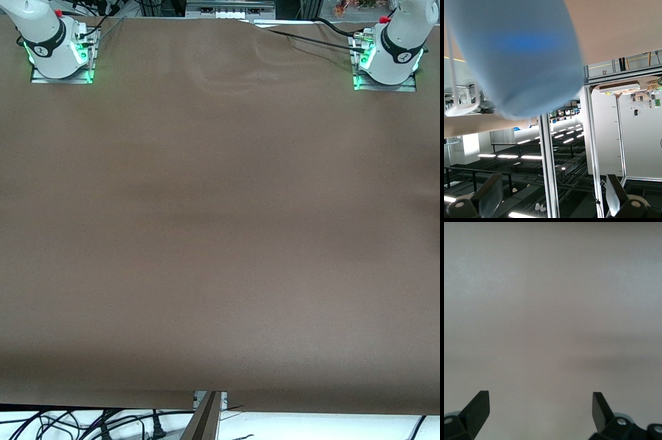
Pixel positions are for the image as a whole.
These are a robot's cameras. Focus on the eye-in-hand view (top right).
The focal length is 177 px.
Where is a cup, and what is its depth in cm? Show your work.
Location: (516, 59)
Opposite edges: (468, 63), (575, 34)
Span in the image = √((575 − 468)² + (63 − 34)²) = 111 px
True span ≈ 7.2 cm
Distance = focal length × true span / span in the image = 177 × 7.2 / 111 = 11.5 cm
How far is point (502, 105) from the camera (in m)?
0.105
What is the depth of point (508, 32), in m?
0.110
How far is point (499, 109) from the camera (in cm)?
10.7
